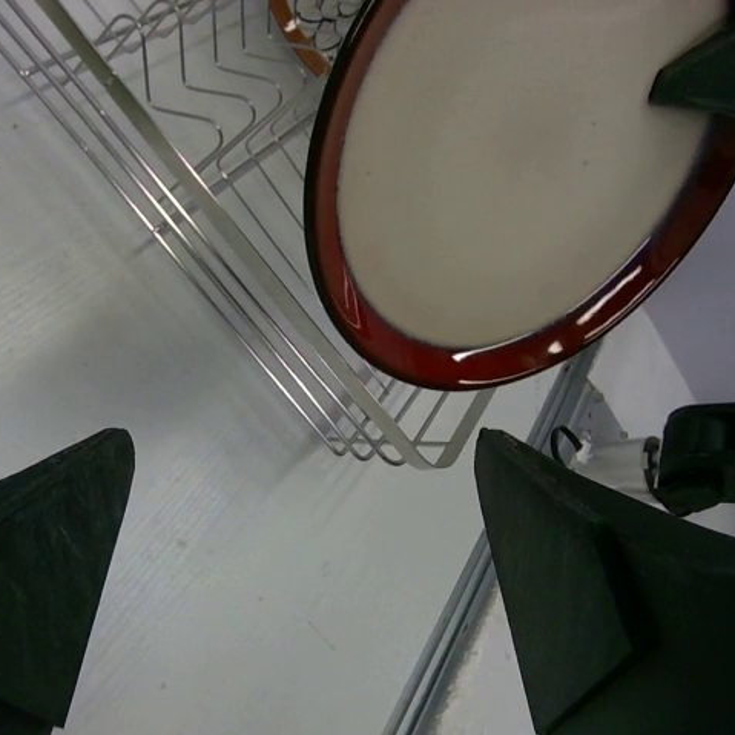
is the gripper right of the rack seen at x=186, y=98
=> yes
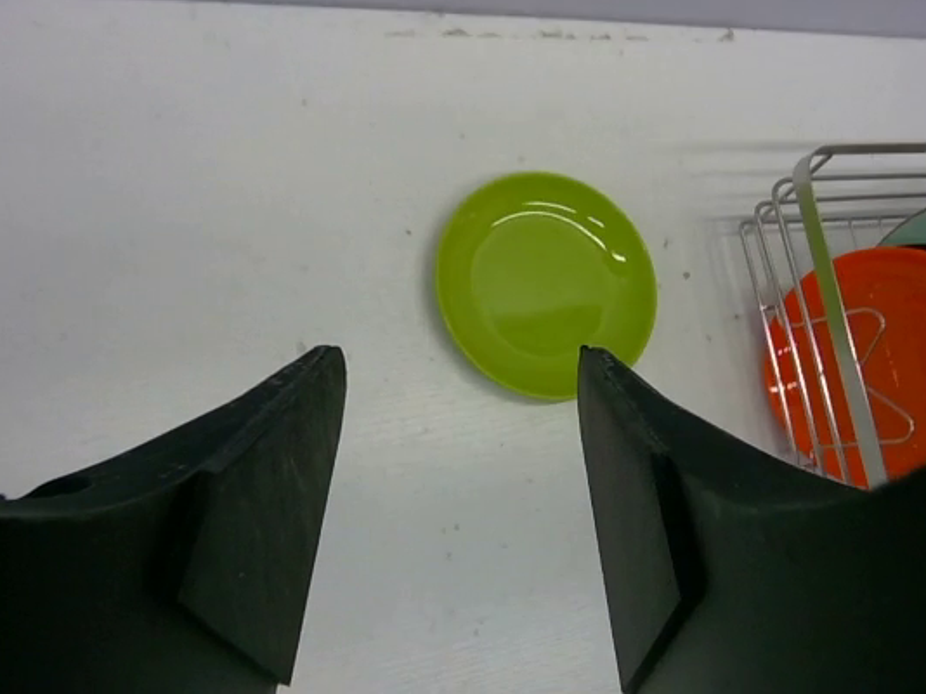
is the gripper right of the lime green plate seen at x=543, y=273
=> no
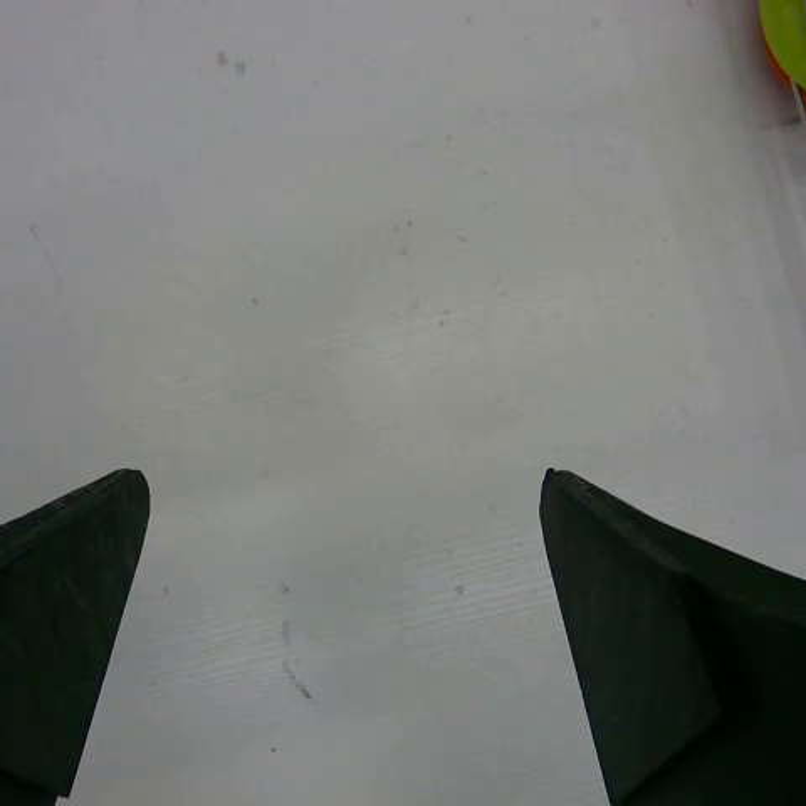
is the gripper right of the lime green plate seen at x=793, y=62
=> no
